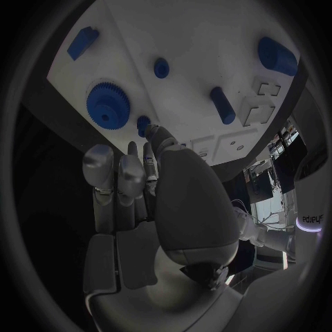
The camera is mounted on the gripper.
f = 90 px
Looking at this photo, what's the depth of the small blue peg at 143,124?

about 12.9 centimetres

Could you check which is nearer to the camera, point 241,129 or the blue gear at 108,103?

the blue gear at 108,103

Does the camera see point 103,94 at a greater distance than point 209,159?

nope

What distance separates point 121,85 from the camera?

about 8.8 centimetres

